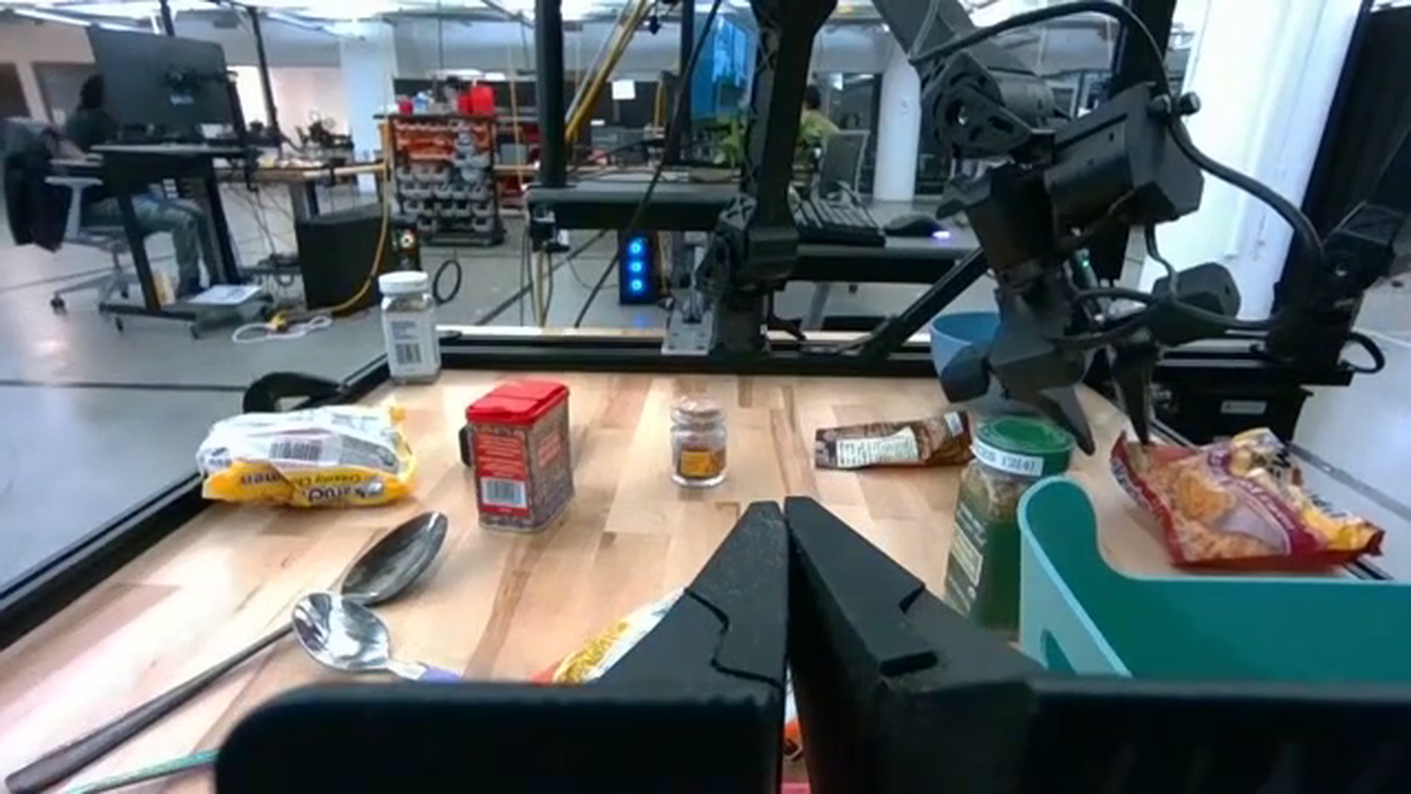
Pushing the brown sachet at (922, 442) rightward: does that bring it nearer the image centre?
No
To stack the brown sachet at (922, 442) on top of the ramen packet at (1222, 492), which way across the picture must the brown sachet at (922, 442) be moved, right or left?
Right
